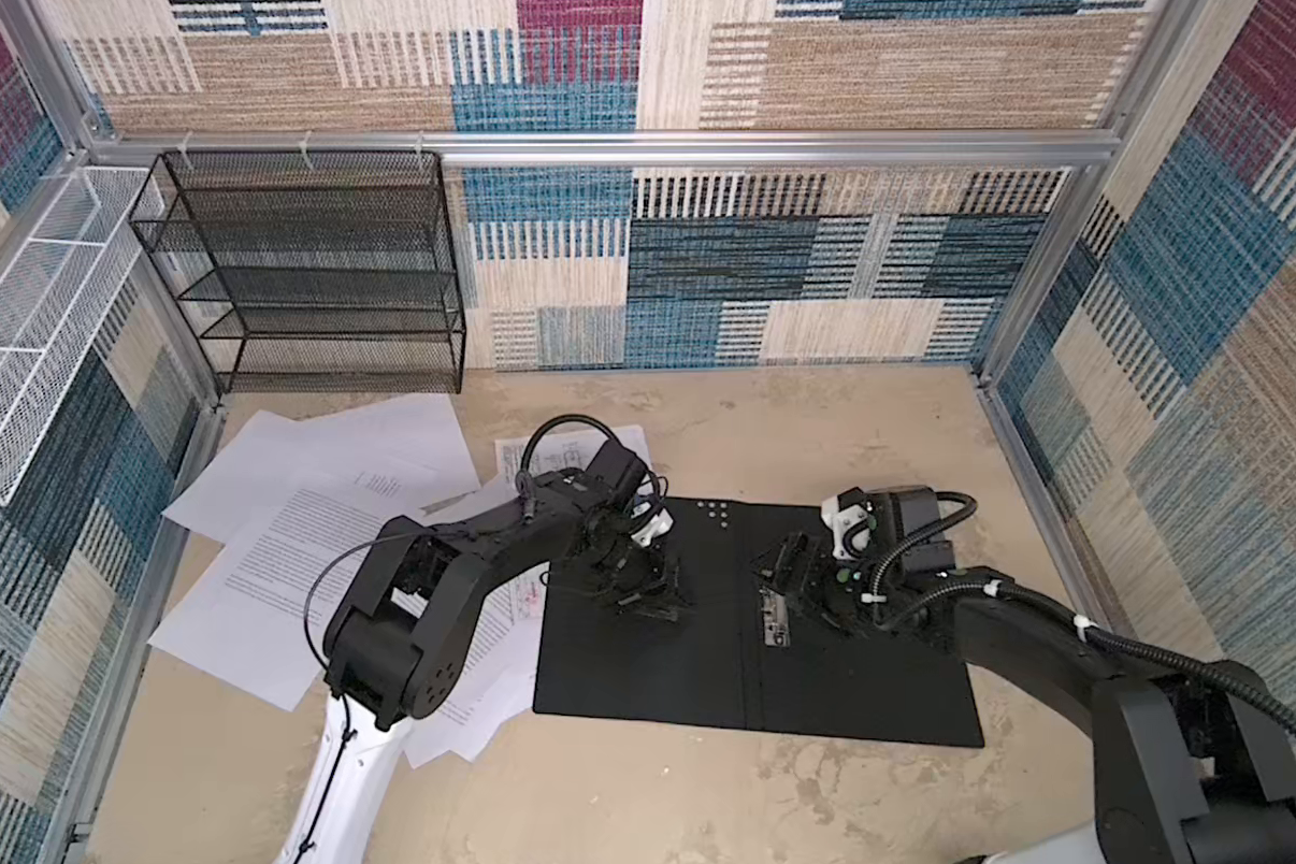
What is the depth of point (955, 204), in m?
1.068
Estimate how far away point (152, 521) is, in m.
1.114
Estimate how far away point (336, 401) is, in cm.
121.5
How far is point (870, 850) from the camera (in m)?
0.813
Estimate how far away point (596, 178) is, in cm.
102.6
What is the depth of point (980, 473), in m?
1.121
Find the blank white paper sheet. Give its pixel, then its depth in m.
(270, 451), 1.159 m
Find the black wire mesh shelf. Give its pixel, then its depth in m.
(296, 271), 1.127 m
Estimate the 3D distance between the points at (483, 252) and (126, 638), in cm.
67.7
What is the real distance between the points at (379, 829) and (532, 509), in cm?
39.3
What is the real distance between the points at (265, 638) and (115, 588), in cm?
56.0
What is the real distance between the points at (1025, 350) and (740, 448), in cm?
44.7
